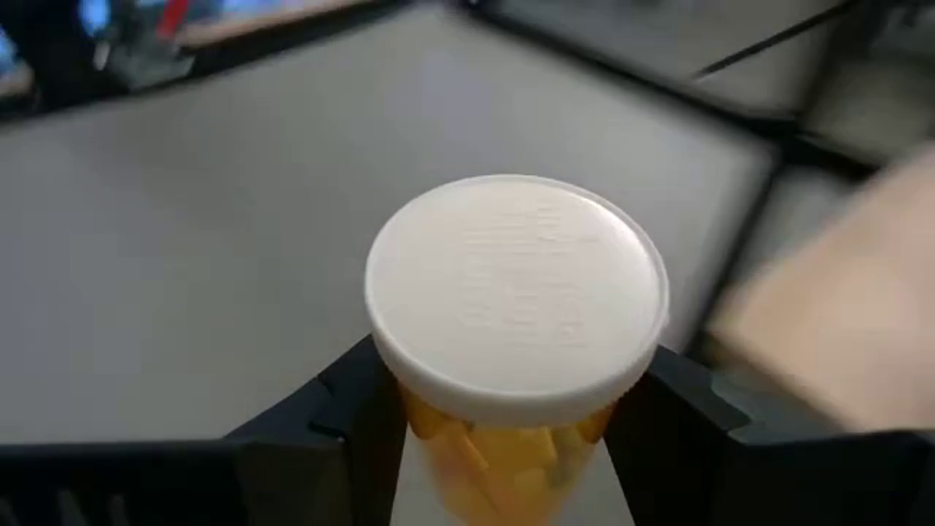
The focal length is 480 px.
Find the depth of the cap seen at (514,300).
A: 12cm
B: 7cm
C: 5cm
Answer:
B
